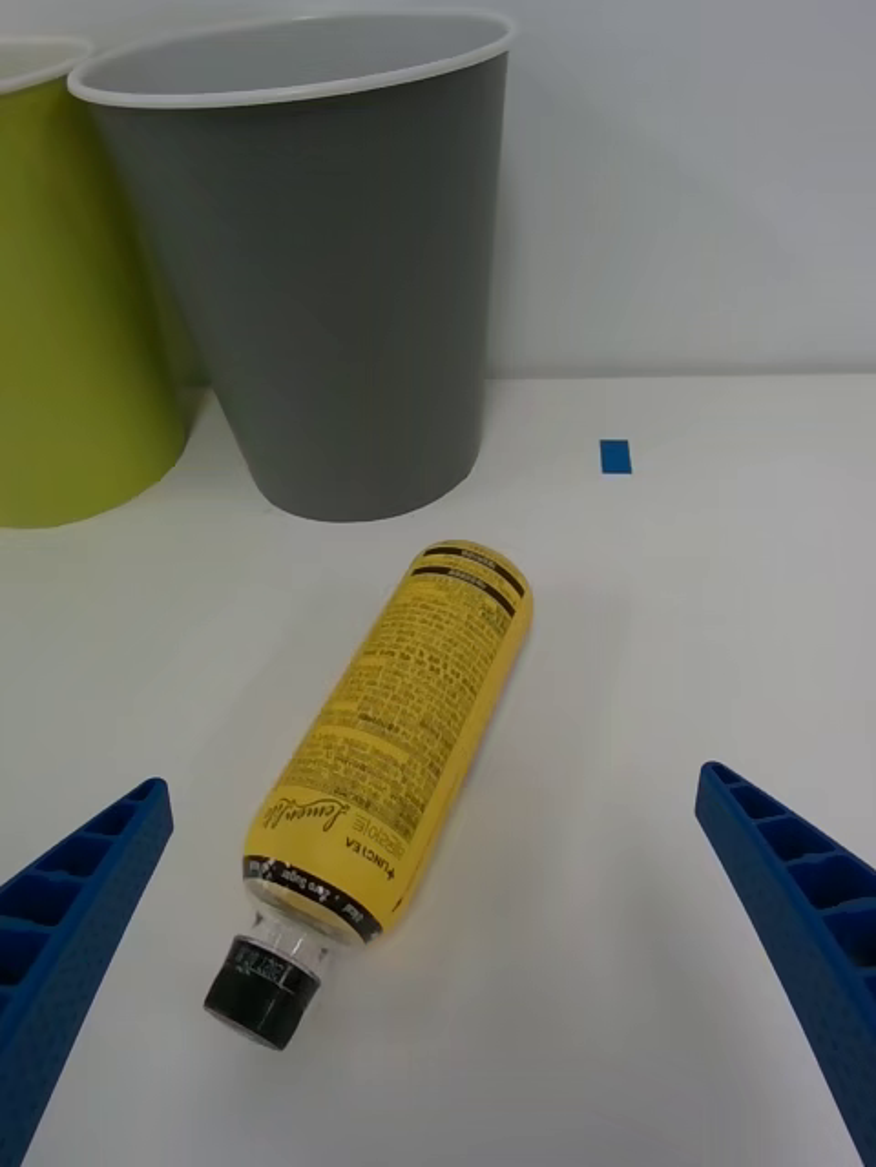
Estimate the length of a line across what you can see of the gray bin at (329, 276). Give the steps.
True size: about 28.6 cm
Edges: (288, 20), (334, 520)
Size in pixels = sqrt((334 - 288)^2 + (520 - 20)^2) = 502 px
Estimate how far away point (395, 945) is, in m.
0.27
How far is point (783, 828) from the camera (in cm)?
11.7
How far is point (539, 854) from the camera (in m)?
0.29
